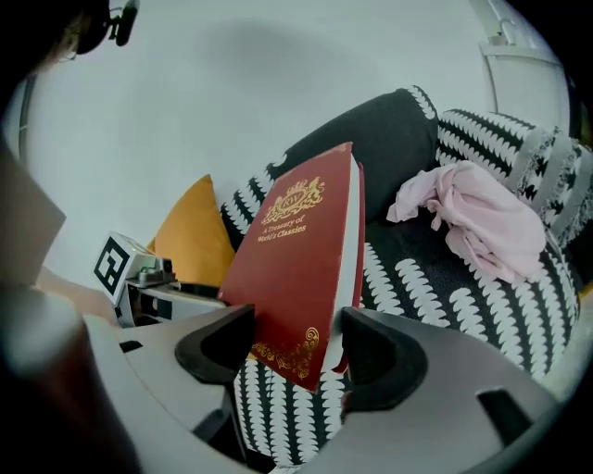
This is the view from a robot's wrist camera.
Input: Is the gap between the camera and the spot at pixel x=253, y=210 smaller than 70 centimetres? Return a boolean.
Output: true
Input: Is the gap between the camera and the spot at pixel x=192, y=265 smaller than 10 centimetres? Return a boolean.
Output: false
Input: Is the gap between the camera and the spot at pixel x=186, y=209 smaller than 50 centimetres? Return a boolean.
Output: true
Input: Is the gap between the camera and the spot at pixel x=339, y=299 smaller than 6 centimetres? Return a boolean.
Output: false
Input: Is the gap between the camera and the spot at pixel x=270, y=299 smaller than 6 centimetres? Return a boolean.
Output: false
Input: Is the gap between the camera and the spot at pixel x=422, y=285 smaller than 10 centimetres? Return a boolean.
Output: false
